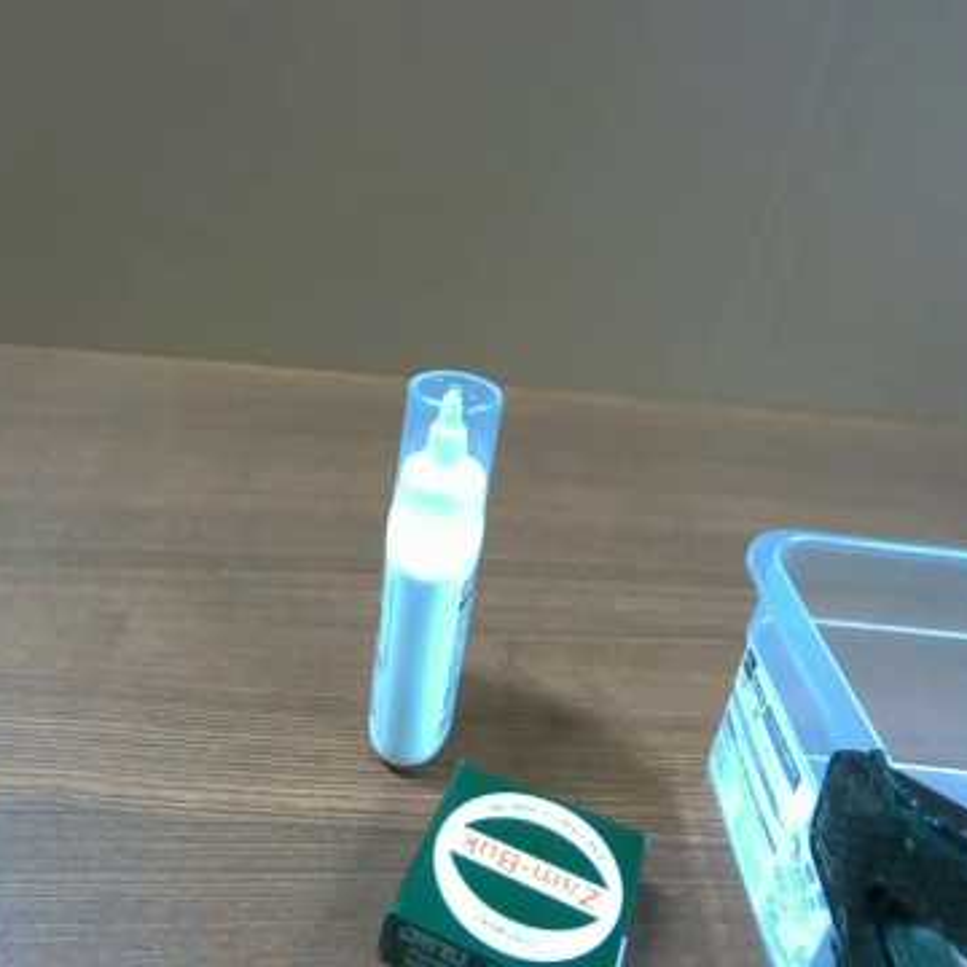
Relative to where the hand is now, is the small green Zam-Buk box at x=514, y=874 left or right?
right
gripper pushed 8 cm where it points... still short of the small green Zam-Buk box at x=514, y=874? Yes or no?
yes
